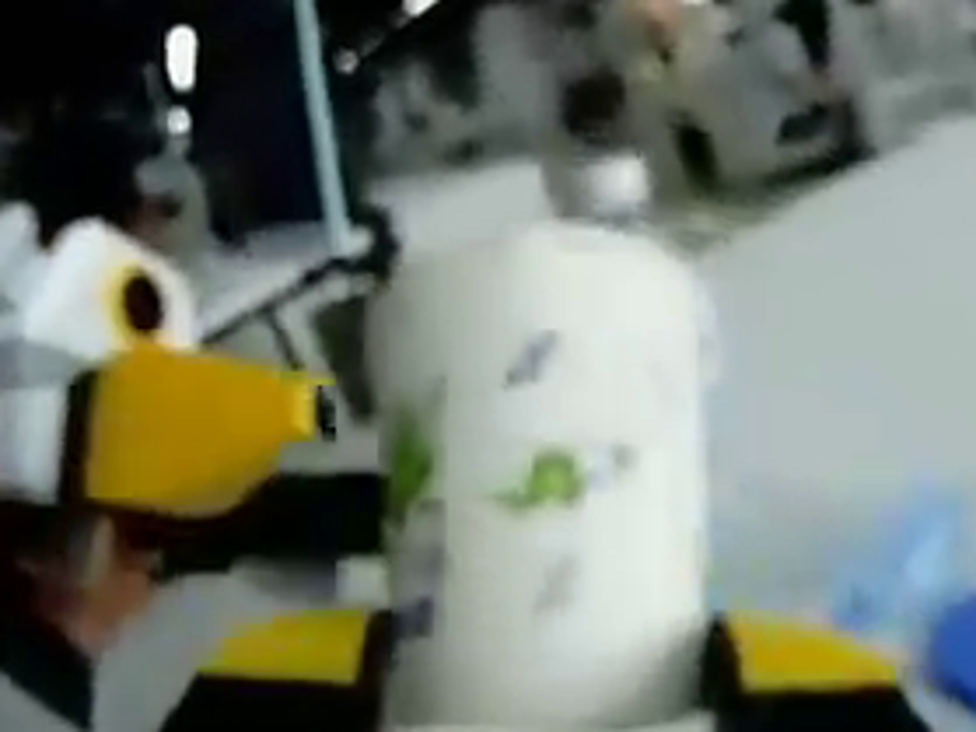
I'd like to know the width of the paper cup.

Somewhere near 5.0 cm.

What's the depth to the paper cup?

It's 11.3 cm away.

